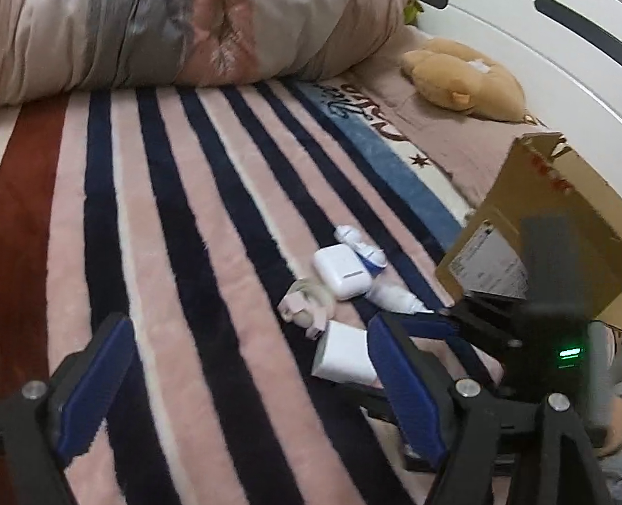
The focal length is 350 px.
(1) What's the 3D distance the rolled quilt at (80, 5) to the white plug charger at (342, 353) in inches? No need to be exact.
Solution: 19 in.
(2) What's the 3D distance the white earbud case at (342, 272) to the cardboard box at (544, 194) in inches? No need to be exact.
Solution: 7 in.
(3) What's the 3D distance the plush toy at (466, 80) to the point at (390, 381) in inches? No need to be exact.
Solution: 23 in.
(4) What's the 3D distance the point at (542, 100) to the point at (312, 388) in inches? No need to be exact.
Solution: 34 in.
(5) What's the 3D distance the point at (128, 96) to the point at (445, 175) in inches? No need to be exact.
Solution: 20 in.
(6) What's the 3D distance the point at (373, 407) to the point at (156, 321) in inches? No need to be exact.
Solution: 6 in.
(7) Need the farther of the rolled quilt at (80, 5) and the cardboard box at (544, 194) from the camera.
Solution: The rolled quilt.
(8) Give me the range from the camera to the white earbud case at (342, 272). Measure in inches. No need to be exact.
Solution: 12 in.
